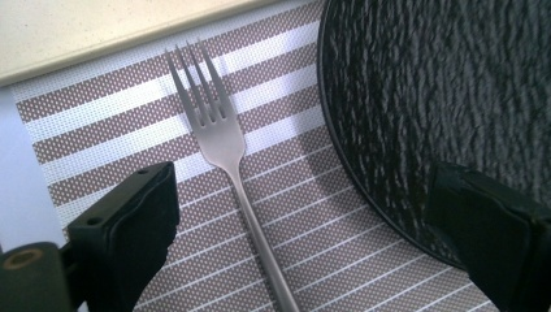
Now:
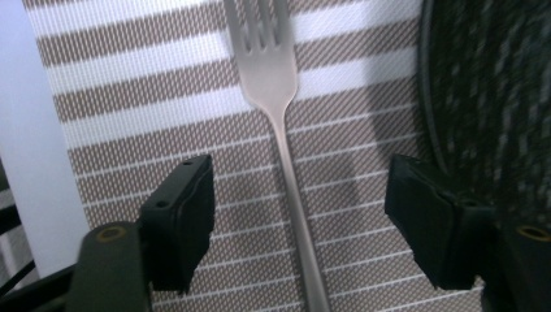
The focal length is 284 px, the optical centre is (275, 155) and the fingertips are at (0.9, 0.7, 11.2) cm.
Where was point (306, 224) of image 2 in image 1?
[271, 252]
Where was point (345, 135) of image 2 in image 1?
[289, 175]
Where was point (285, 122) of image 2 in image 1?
[240, 174]
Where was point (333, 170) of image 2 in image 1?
[285, 205]
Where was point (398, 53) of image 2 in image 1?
[314, 109]
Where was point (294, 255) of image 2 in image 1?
[268, 282]
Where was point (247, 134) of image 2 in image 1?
[212, 188]
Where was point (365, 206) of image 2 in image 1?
[318, 228]
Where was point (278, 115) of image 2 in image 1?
[234, 168]
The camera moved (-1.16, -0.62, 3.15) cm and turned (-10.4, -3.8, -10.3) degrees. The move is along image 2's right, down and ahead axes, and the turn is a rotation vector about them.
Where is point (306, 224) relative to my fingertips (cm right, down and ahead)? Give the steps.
Match in image 1: (271, 252)
Lens distortion: small
With the camera's turn undone = (271, 252) rotated by (10.4, 3.8, 10.3) degrees = (278, 197)
Parallax in x = 278 − 306 = -28 px
Pixels from centre = 278 − 275 = 3 px
Depth = (focal length × move right − pixels from centre × move ahead) / parallax = (284 × (-1.16) − 3 × 3.15) / (-28) = (-329.44 − 9.45) / (-28) = -338.89 / (-28) = 12.1 cm
Right of the camera = (x − centre x) × depth / focal length = (306 − 275) × 12.1 / 284 = 1.3 cm
Down from the camera = (y − centre y) × depth / focal length = (224 − 155) × 12.1 / 284 = 2.9 cm
Offset = (right, down, depth) − fingertips = (1.3, 2.9, 12.1) − (0.9, 0.7, 11.2) = (0.4, 2.2, 0.9) cm
Between the fingers? no
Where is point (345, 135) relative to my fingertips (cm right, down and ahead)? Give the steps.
Match in image 1: (289, 175)
Lens distortion: small
With the camera's turn undone = (289, 175) rotated by (10.4, 3.8, 10.3) degrees = (309, 127)
Parallax in x = 309 − 345 = -36 px
Pixels from centre = 309 − 275 = 34 px
Depth = (focal length × move right − pixels from centre × move ahead) / parallax = (284 × (-1.16) − 34 × 3.15) / (-36) = (-329.44 − 107.1) / (-36) = -436.54 / (-36) = 12.1 cm
Right of the camera = (x − centre x) × depth / focal length = (345 − 275) × 12.1 / 284 = 3.0 cm
Down from the camera = (y − centre y) × depth / focal length = (135 − 155) × 12.1 / 284 = -0.9 cm
Offset = (right, down, depth) − fingertips = (3.0, -0.9, 12.1) − (0.9, 0.7, 11.2) = (2.1, -1.6, 0.9) cm
Between the fingers? maybe
